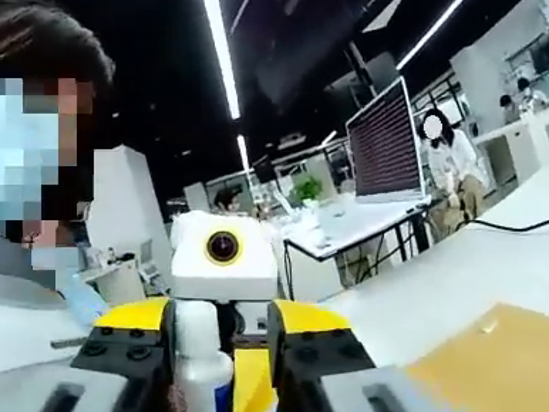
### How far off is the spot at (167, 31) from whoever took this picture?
247.7 centimetres

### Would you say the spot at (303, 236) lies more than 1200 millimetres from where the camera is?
no

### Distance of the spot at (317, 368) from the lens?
7.3 centimetres

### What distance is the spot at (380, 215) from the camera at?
62.7 centimetres

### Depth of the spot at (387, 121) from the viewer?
65.4 centimetres

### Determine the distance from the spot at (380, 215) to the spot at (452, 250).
18.7 centimetres

